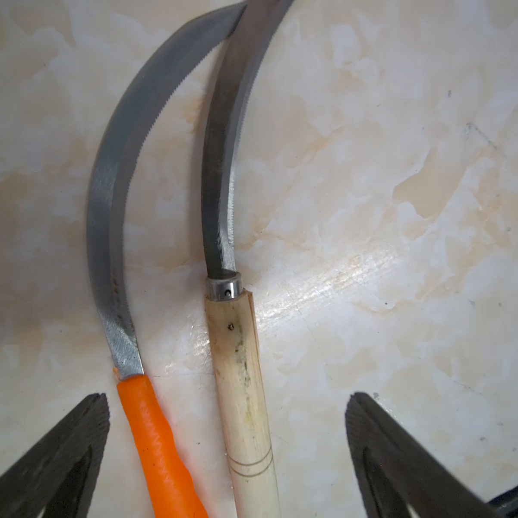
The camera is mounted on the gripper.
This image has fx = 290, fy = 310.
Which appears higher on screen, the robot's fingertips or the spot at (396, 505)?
the robot's fingertips
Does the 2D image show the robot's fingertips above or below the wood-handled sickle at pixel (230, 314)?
below
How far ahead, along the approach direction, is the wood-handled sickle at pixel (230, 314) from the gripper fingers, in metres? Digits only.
0.038
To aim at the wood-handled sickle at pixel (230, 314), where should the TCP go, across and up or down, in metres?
0.003 to the right and 0.007 up
